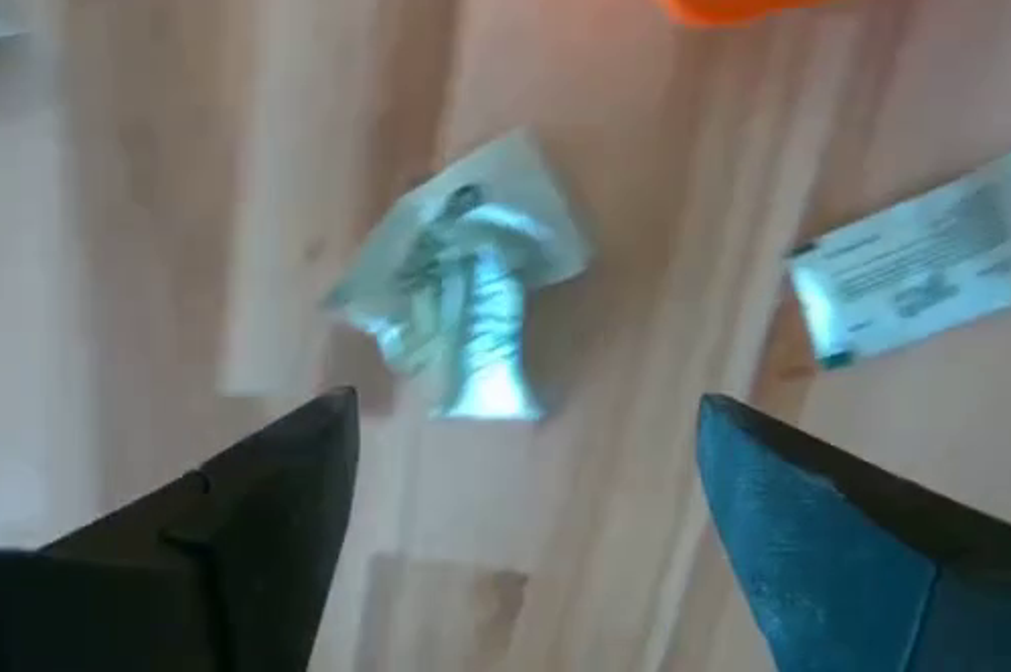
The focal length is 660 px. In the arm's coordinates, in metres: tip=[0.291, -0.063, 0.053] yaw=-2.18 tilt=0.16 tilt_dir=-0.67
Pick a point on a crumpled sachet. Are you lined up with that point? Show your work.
Crumpled sachet: at (458, 290)
Where the gripper would land: (518, 350)
Error right in the picture ≈ -0.014 m
Error up in the picture ≈ 0.016 m
Picture right, in the arm's axes = (cos(yaw), sin(yaw)) = (cos(-2.18), sin(-2.18)) = (-0.572, -0.820)
Picture up, in the arm's axes = (-sin(yaw), cos(yaw)) = (0.820, -0.572)
Move = error right × picture right + error up × picture up = -0.014 × (-0.572, -0.820) + 0.016 × (0.820, -0.572) = (0.021, 0.002) m
Goal = tip + move = (0.291, -0.063) + (0.021, 0.002) = (0.312, -0.061) m
Length of the move = √(0.021² + 0.002²) = 0.021 m
Lined up (within 0.02 m)? 0.021 ≥ 0.02, so no
